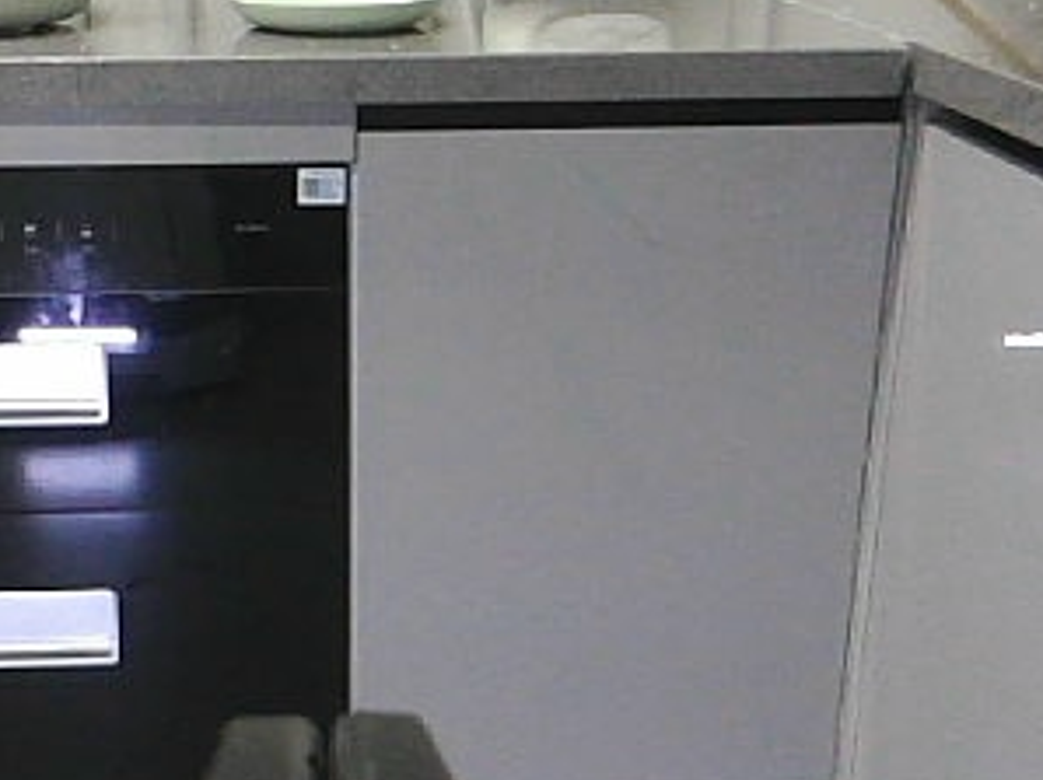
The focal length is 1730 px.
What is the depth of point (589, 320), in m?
1.497
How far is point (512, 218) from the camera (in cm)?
146.1
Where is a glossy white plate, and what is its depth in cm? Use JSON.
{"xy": [365, 12], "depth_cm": 149.0}
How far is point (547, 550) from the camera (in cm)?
157.4
